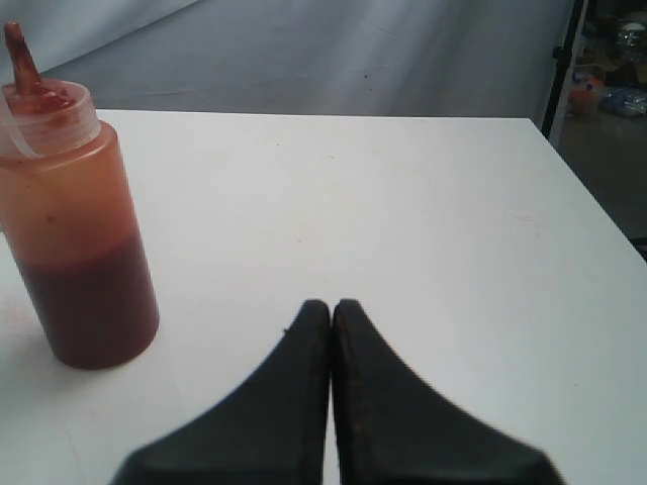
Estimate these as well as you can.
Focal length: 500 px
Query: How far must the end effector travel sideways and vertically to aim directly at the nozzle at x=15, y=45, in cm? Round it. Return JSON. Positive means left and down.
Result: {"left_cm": 15, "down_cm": -7}
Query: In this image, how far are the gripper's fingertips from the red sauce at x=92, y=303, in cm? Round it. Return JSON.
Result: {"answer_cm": 24}
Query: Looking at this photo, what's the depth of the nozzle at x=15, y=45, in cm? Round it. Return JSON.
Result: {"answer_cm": 24}
